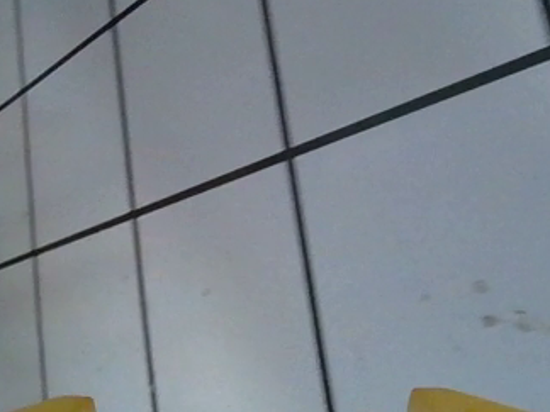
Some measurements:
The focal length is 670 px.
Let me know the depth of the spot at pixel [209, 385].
10.8 inches

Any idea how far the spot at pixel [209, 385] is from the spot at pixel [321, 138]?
4.4 inches

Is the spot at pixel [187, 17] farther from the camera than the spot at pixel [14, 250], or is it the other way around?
the spot at pixel [14, 250]

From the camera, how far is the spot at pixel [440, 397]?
3.4 inches

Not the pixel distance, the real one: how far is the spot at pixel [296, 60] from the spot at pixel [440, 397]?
7.1 inches

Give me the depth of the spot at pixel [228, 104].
10.7 inches

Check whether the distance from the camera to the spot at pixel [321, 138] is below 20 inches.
yep

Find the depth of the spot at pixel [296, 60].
9.8 inches

